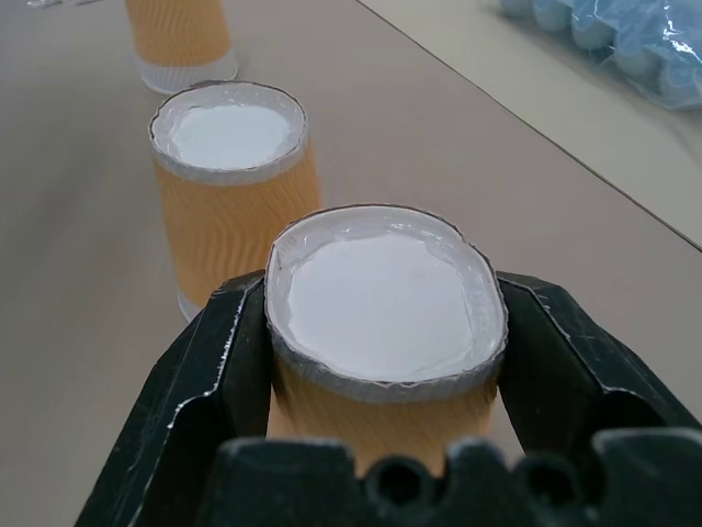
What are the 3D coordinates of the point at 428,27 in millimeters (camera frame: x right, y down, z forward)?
(82, -230, 419)

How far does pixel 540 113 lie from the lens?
324 mm

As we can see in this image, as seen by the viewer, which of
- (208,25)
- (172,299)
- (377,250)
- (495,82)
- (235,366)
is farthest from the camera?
(495,82)

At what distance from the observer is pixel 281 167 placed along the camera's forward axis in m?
0.140

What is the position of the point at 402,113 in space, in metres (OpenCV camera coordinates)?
(0.041, -0.108, 0.313)

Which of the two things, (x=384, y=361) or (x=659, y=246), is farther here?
(x=659, y=246)

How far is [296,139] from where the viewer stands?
5.70 inches

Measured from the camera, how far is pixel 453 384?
7.4cm

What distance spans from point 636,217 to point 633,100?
0.506 ft

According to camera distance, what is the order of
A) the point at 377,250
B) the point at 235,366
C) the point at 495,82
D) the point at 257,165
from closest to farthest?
1. the point at 235,366
2. the point at 377,250
3. the point at 257,165
4. the point at 495,82

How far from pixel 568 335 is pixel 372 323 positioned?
0.035m

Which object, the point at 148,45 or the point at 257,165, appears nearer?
the point at 257,165

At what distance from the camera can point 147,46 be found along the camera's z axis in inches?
11.47

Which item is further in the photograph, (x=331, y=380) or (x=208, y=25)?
(x=208, y=25)

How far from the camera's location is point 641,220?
0.251 metres

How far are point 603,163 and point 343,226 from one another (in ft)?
0.843

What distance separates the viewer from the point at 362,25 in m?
0.413

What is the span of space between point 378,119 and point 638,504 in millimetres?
287

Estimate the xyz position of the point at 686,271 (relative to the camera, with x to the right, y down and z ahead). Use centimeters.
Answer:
(18.2, 0.5, 22.6)

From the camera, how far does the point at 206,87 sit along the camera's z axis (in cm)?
15.6

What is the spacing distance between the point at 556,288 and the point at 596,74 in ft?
1.236

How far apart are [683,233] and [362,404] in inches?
10.24

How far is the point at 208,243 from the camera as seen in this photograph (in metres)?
0.153
